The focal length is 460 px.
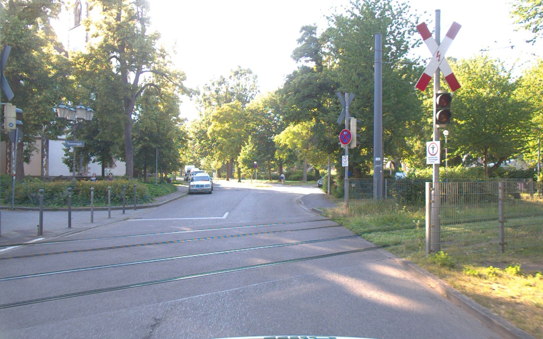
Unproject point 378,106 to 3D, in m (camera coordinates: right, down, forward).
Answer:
(4.34, -2.43, 19.33)

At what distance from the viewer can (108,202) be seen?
64.0ft

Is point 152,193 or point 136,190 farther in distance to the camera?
point 152,193

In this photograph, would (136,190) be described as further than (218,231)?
Yes

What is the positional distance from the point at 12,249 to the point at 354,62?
16.8 m

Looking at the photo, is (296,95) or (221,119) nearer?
(296,95)

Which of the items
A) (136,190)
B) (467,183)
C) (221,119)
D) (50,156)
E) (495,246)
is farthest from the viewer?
(221,119)

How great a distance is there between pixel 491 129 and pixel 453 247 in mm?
21383

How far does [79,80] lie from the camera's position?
31.6 meters

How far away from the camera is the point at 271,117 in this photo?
243ft

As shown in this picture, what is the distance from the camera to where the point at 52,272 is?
6796 millimetres

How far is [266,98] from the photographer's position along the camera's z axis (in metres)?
77.1

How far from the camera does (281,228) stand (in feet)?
40.6

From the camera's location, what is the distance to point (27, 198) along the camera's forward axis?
19.5 metres

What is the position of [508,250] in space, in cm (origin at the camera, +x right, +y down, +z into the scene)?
(449, 155, 885)

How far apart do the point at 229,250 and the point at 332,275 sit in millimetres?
2685

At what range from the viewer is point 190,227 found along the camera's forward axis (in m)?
12.4

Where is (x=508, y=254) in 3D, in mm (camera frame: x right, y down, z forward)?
(4217, 1514, 8280)

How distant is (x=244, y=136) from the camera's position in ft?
250

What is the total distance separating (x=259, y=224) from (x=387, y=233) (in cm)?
389

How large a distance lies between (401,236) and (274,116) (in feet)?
213

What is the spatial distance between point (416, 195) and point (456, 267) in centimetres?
1438

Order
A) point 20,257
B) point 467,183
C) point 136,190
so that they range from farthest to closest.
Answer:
point 467,183, point 136,190, point 20,257
